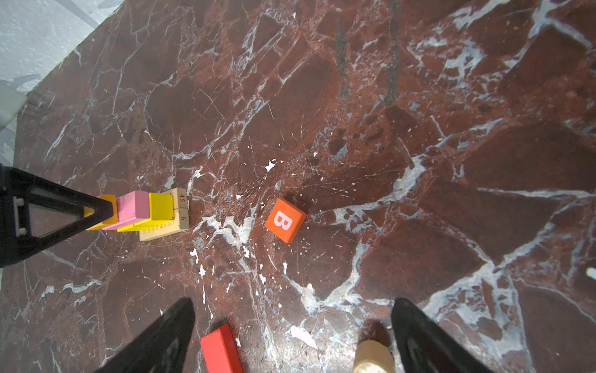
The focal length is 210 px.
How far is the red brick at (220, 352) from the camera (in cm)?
21.6
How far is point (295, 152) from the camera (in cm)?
22.1
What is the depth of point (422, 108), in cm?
17.9
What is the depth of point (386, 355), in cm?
15.9
